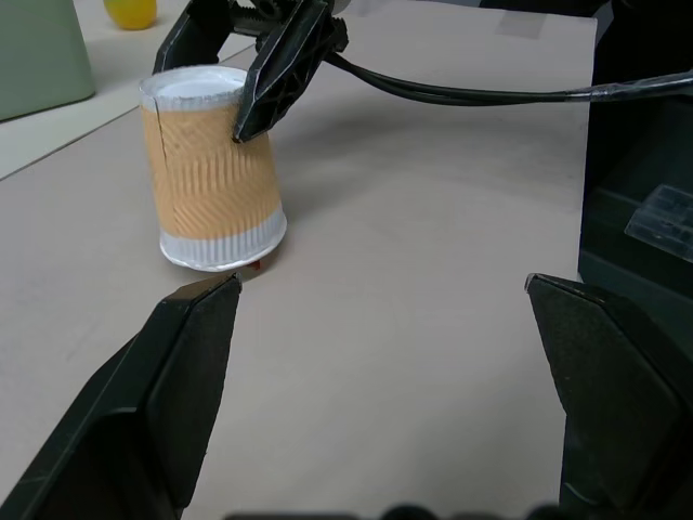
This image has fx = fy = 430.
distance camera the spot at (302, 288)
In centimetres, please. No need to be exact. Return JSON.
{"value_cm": 23}
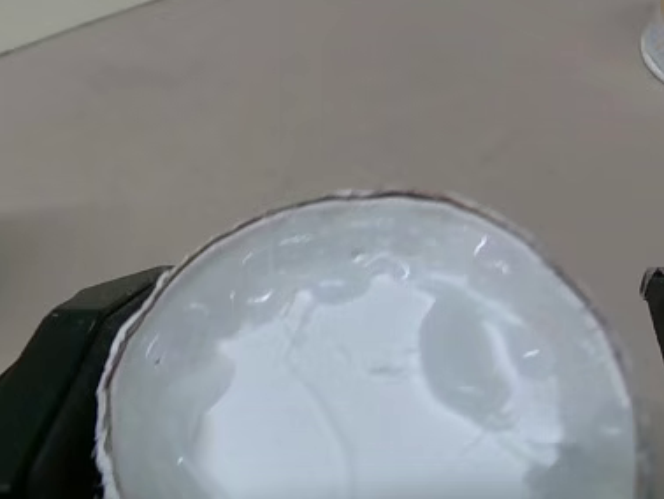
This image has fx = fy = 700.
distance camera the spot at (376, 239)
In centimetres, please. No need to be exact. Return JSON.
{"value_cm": 7}
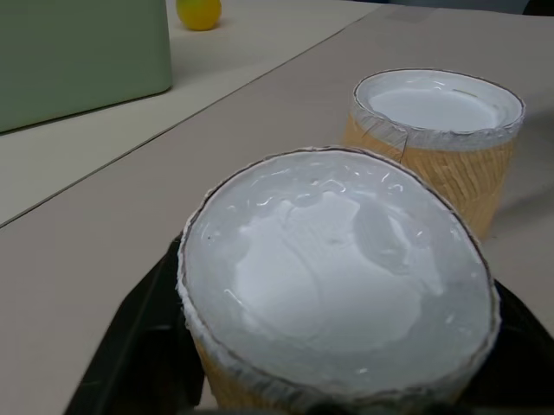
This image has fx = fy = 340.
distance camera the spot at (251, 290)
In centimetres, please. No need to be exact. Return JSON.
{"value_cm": 6}
